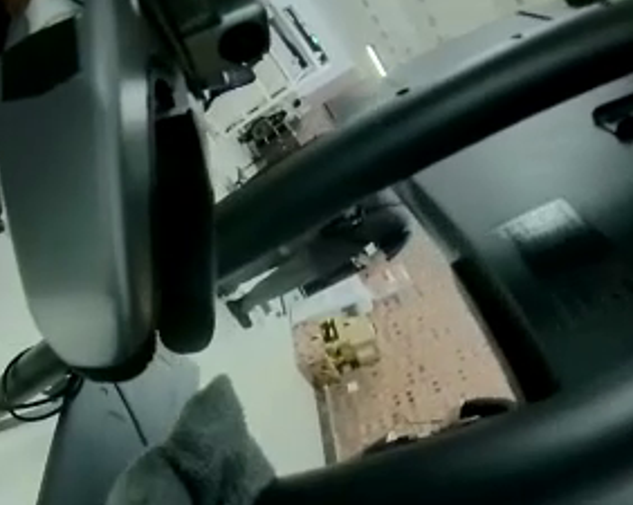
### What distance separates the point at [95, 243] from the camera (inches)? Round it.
The point at [95, 243] sits about 2 inches away.

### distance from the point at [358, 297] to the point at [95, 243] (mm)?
About 3957 millimetres, straight-line.

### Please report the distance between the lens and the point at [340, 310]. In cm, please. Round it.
Looks like 386 centimetres.

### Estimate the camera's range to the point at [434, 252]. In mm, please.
The point at [434, 252] sits about 4198 millimetres away.

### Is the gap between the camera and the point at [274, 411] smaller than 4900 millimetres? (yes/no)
yes

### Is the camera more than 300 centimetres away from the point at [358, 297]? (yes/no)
yes

